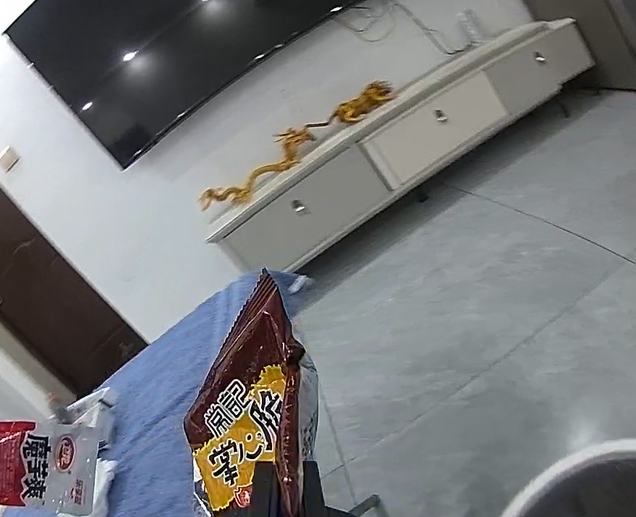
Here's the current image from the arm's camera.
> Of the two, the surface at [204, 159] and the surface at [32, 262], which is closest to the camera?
The surface at [204, 159] and the surface at [32, 262] differ in depth, and the closer of them is the surface at [204, 159].
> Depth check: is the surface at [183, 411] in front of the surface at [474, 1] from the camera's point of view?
Yes.
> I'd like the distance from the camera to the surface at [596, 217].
The z-distance from the camera to the surface at [596, 217] is 104 cm.
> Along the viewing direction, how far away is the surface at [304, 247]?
In camera coordinates, the surface at [304, 247] has a depth of 164 cm.
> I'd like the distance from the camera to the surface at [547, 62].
The distance from the camera to the surface at [547, 62] is 158 cm.
